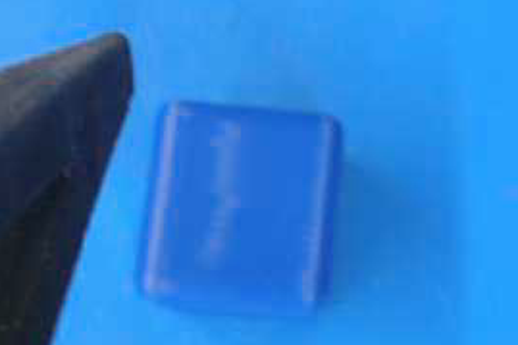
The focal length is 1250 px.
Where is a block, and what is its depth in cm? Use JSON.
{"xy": [241, 207], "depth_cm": 25.8}
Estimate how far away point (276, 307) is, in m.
0.253
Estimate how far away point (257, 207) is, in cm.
25.8
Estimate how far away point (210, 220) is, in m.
0.256
